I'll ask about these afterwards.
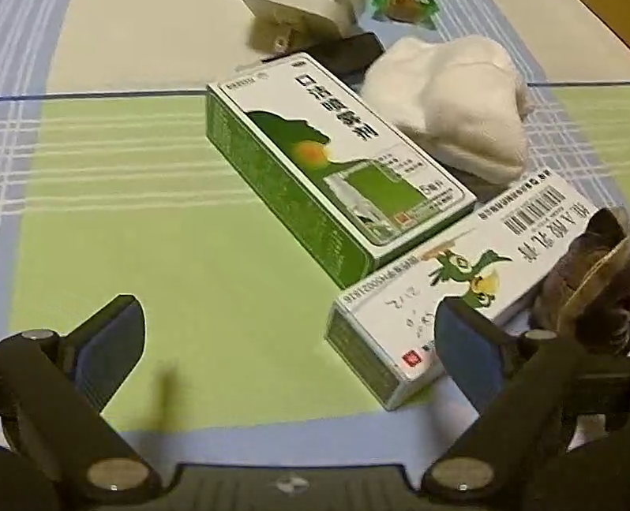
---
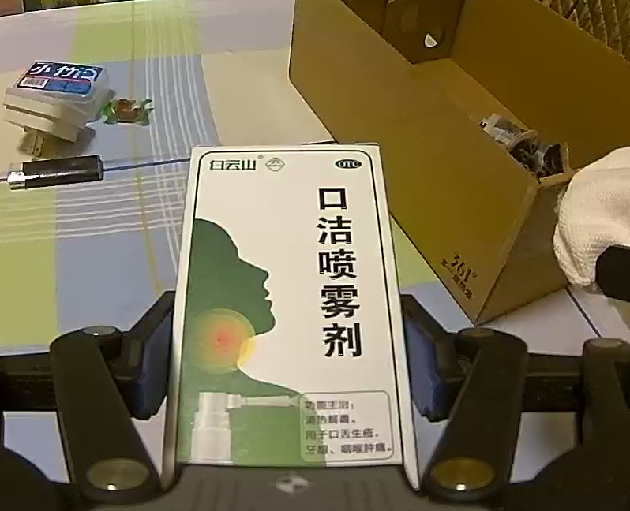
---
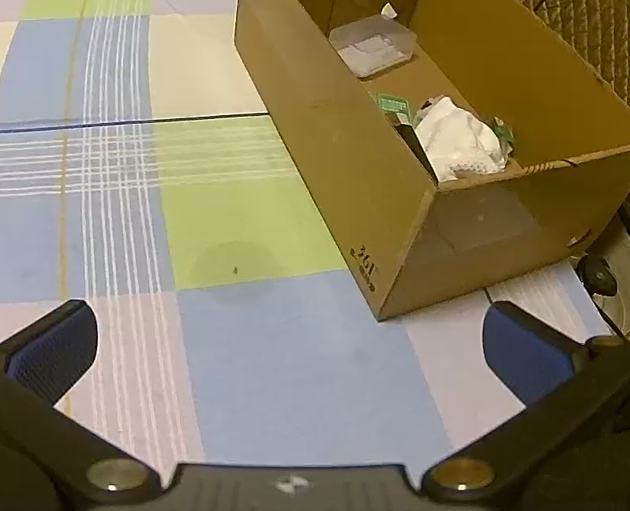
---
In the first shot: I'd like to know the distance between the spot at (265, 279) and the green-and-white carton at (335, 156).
2.2 inches.

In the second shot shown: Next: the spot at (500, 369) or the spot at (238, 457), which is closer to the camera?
The spot at (500, 369).

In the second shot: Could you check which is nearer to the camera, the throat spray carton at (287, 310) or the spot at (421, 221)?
The throat spray carton at (287, 310).

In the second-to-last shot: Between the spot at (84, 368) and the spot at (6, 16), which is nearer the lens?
The spot at (84, 368).

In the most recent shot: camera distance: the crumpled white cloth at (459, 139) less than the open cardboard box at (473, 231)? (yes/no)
No.

